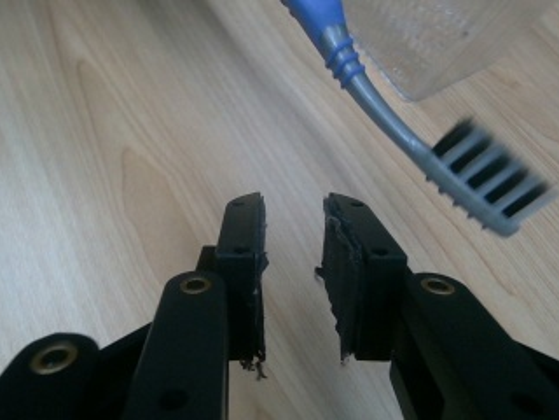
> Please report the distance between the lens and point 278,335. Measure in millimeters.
Point 278,335 sits 159 mm from the camera.
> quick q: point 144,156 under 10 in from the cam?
yep
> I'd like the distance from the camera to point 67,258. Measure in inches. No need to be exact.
Along the camera's viewing axis, point 67,258 is 6 in out.
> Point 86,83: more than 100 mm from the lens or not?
yep
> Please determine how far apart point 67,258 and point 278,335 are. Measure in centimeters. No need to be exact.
Point 278,335 lies at a distance from point 67,258 of about 9 cm.
